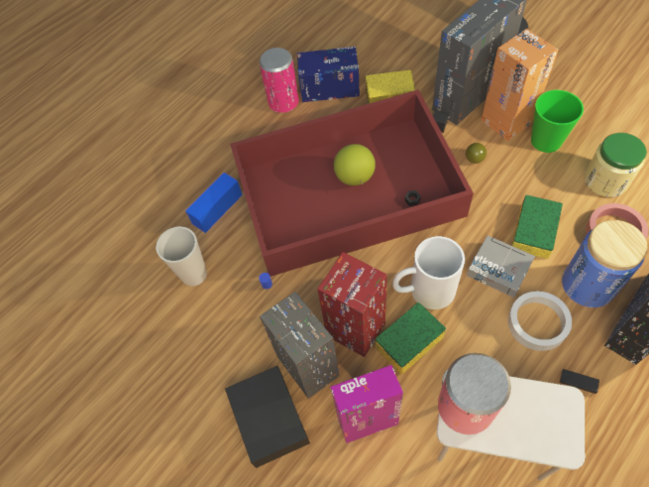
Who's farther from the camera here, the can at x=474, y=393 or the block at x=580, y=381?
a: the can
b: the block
b: the block
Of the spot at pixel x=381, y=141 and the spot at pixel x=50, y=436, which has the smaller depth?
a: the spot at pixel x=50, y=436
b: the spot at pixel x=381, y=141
a: the spot at pixel x=50, y=436
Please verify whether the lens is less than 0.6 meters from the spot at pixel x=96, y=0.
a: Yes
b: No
b: No
